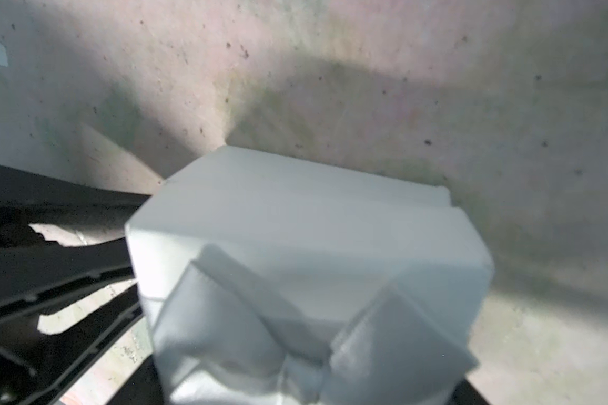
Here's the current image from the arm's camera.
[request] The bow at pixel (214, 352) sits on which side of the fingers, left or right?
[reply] left
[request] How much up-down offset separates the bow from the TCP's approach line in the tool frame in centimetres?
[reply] 2.5 cm up
